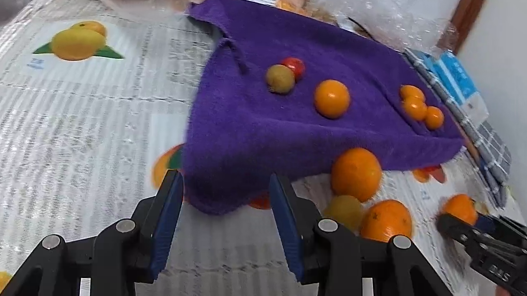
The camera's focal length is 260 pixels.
<question>In the real world, how wide is the small greenish-yellow fruit at (280, 79)? Round it.</question>
<answer>I'd estimate 3 centimeters.</answer>
<question>Which is at less depth: the purple towel or the small red fruit at (294, 64)?</question>
<answer>I'd say the purple towel.</answer>
<question>How much distance lies between the purple towel at (245, 134) and the small greenish-yellow fruit at (280, 79), point to point? Round it.</question>
<answer>I get 9 centimeters.</answer>
